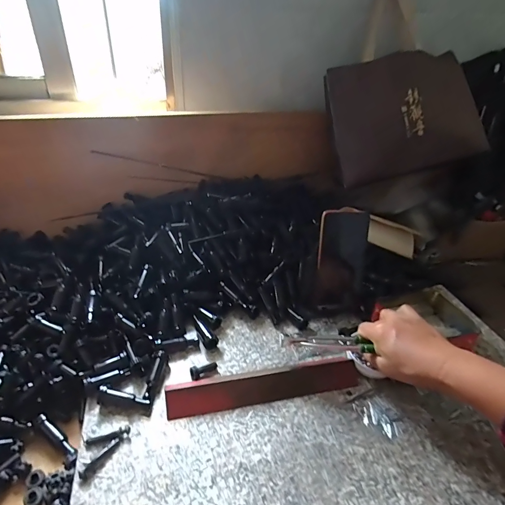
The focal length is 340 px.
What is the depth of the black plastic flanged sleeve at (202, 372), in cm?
46.8
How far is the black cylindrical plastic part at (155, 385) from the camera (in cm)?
45.4
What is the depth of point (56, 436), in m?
0.399
